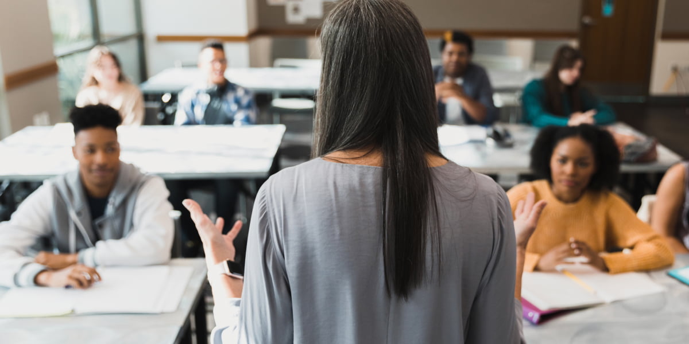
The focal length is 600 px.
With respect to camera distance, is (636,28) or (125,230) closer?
(125,230)

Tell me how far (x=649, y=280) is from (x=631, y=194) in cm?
175

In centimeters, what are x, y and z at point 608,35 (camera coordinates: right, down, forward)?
(330, -170, 755)

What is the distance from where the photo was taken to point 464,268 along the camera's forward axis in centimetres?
88

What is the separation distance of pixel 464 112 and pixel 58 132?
2.49 meters

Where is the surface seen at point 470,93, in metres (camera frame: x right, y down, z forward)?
(0.79, -0.49, 3.80)

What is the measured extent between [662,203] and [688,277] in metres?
0.47

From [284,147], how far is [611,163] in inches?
131

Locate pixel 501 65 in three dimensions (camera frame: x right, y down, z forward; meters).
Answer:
(1.56, -1.06, 6.00)

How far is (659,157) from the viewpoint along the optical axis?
3.12 metres

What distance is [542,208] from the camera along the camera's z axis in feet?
3.93

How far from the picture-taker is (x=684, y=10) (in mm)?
7285

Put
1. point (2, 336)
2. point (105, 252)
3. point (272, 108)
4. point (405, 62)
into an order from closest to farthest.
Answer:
1. point (405, 62)
2. point (2, 336)
3. point (105, 252)
4. point (272, 108)

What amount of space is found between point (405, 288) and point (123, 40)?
20.6 feet

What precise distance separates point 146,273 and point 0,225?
0.52 metres

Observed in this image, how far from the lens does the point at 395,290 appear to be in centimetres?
87

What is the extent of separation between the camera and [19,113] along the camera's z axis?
4094 millimetres

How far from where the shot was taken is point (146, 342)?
4.75ft

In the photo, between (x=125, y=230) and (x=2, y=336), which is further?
(x=125, y=230)

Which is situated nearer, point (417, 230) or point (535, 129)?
point (417, 230)

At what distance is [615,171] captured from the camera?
2.09 m

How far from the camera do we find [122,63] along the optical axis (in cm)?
640

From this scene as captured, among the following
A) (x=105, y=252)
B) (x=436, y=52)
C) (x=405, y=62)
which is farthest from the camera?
(x=436, y=52)
